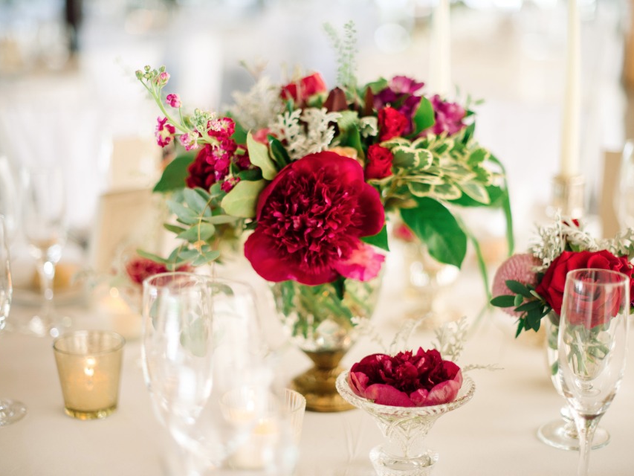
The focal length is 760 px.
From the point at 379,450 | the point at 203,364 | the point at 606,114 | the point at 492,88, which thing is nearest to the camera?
the point at 203,364

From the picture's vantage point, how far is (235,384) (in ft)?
2.14

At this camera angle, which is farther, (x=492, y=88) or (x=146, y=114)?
(x=492, y=88)

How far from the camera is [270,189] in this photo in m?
0.84

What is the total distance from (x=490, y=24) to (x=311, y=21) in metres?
1.88

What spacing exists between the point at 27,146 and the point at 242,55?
4.36m

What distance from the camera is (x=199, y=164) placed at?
0.94 metres

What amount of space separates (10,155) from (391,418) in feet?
7.25

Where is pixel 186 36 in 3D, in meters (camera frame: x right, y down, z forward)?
(-1.09, -1.68, 6.39)

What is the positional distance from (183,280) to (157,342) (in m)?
0.06

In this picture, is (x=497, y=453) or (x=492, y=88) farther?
(x=492, y=88)

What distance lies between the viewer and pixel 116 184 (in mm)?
1880

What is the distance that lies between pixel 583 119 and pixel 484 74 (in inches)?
59.0

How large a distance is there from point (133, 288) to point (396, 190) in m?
0.44

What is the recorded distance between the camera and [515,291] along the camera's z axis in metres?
0.87

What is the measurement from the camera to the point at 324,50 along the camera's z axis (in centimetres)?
658

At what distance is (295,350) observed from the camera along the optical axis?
120 cm

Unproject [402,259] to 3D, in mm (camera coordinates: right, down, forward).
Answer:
(172, 43, 1537)

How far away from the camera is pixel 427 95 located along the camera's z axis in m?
1.04

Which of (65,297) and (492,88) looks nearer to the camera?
(65,297)

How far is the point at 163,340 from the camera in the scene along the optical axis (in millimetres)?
683

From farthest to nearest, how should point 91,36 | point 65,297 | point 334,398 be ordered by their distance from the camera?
point 91,36 → point 65,297 → point 334,398

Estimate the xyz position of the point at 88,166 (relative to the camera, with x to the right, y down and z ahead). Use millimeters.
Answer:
(-792, -248, 2638)
